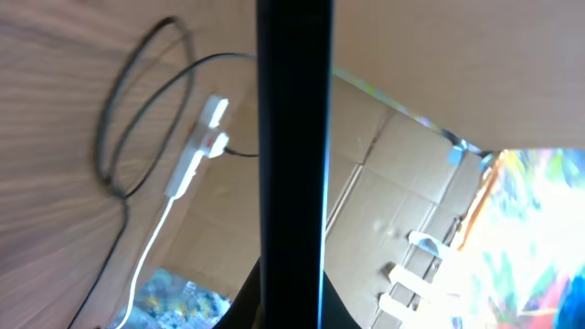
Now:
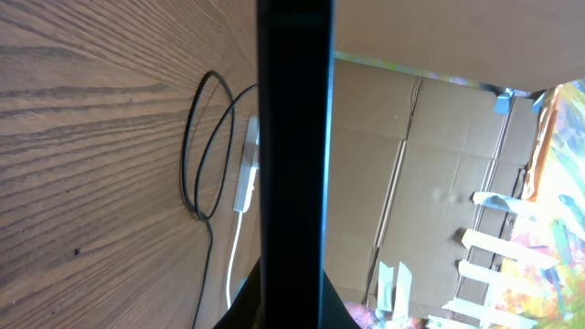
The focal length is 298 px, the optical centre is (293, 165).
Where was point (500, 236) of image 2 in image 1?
[424, 277]
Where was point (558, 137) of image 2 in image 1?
[494, 197]
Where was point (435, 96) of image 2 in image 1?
[399, 130]
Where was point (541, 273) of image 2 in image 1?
[449, 320]
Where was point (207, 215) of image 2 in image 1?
[127, 192]
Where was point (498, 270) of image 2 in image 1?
[414, 310]
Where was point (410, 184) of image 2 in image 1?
[356, 209]
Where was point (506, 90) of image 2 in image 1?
[462, 141]
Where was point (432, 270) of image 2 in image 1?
[355, 298]
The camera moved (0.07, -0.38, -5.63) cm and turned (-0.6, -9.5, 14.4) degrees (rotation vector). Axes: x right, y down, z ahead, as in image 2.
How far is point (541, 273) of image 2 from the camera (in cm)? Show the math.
Same point in image 1: (449, 320)
Lens distortion: small
With the camera's turn undone = (449, 320) rotated by (0.6, 9.5, -14.4) degrees = (556, 279)
Shift in x = 556 - 541 = 15 px
Pixels from centre = 556 - 293 = 263 px
Depth = (focal length * move right - pixels from centre * move ahead) / shift = (298 * 0.07 - 263 * (-5.63)) / 15 = (20.86 - (-1480.69)) / 15 = 1501.55 / 15 = 100.1 cm
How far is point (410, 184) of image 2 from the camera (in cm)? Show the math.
Same point in image 1: (356, 209)
Lens distortion: small
With the camera's turn undone = (356, 209) rotated by (0.6, 9.5, -14.4) degrees = (419, 184)
Shift in x = 419 - 410 = 9 px, too small to triangulate
Depth by eye ~ 100.9 cm
